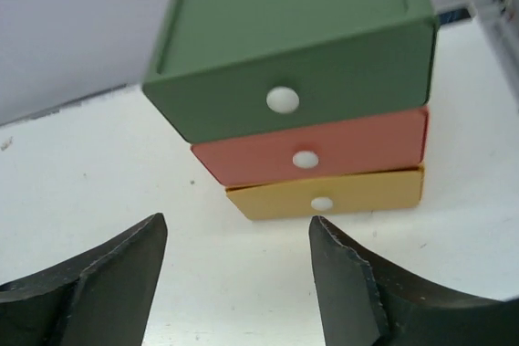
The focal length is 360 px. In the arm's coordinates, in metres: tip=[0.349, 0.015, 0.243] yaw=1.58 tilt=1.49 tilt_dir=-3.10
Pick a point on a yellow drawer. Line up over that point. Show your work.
Yellow drawer: pixel (389, 190)
Spot straight below the gripper: (333, 333)
Error right in the image ≈ 0.072 m
Error up in the image ≈ 0.108 m
Image right, in the arm's axes = (cos(yaw), sin(yaw)) = (cos(1.58), sin(1.58)) = (-0.009, 1.000)
Image up, in the arm's axes = (-sin(yaw), cos(yaw)) = (-1.000, -0.009)
Move = error right * image right + error up * image up = 0.072 * (-0.009, 1.000) + 0.108 * (-1.000, -0.009) = (-0.109, 0.071) m
Target = tip + move = (0.349, 0.015) + (-0.109, 0.071) = (0.240, 0.086) m
Length of the move = sqrt((-0.109)^2 + 0.071^2) = 0.130 m
Already lined up (within 0.02 m)? 0.130 >= 0.02, so no
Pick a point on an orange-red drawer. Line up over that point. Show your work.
Orange-red drawer: pixel (389, 141)
Spot straight below the gripper: (333, 333)
Error right in the image ≈ 0.075 m
Error up in the image ≈ 0.104 m
Image right, in the arm's axes = (cos(yaw), sin(yaw)) = (cos(1.58), sin(1.58)) = (-0.009, 1.000)
Image up, in the arm's axes = (-sin(yaw), cos(yaw)) = (-1.000, -0.009)
Move = error right * image right + error up * image up = 0.075 * (-0.009, 1.000) + 0.104 * (-1.000, -0.009) = (-0.105, 0.074) m
Target = tip + move = (0.349, 0.015) + (-0.105, 0.074) = (0.244, 0.089) m
Length of the move = sqrt((-0.105)^2 + 0.074^2) = 0.128 m
Already lined up (within 0.02 m)? 0.128 >= 0.02, so no
